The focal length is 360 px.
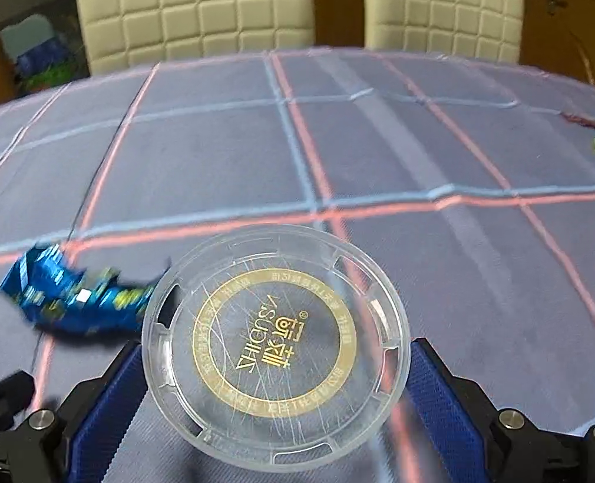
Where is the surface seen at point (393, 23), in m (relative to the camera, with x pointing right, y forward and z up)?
(0.184, 0.573, 0.407)

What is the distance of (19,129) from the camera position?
33.2cm

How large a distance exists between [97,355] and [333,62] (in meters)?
0.423

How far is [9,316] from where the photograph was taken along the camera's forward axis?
15.5cm

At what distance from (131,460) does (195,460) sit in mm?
27

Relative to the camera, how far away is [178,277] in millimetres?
125

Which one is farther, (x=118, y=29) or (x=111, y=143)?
(x=118, y=29)

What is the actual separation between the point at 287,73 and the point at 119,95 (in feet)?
0.658

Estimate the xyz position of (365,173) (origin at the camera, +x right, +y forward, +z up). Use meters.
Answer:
(0.048, 0.248, 0.048)

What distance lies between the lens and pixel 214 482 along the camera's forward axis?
0.111 metres

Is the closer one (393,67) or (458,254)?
(458,254)

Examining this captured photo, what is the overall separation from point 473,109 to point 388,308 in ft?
1.048

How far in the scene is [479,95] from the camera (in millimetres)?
378

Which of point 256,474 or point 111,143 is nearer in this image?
point 256,474

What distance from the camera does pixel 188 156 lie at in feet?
0.863

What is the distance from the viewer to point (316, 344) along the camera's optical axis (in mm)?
119

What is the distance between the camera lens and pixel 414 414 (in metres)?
0.131

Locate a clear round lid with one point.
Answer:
(278, 347)
